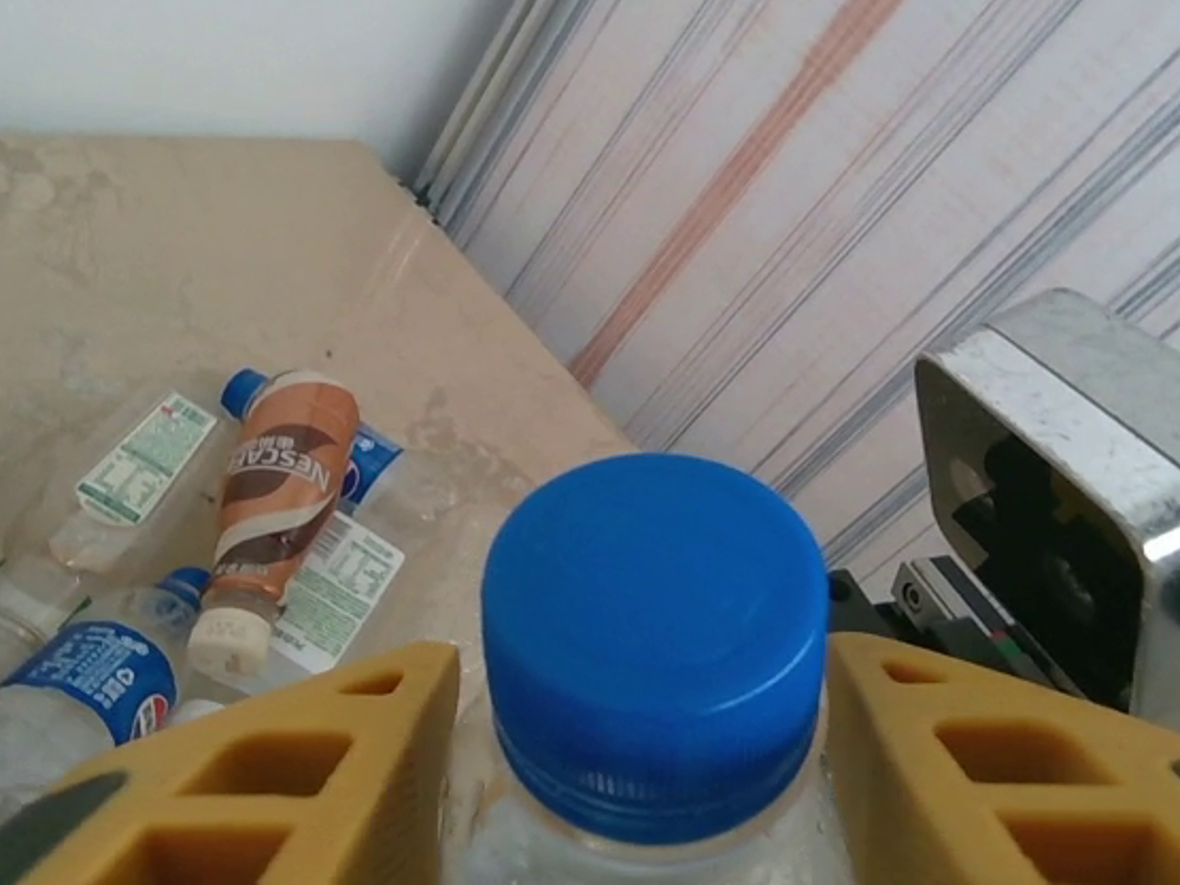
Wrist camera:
The distance from the camera to the white cap located at (228, 641) is 0.353 m.
Edge to edge, the blue cap located at (653, 588) spans 0.029 m.
The width across the white cap located at (228, 641) works out to 0.032 m.
The distance from the camera to the blue cap located at (653, 588) comes out to 0.073 m.
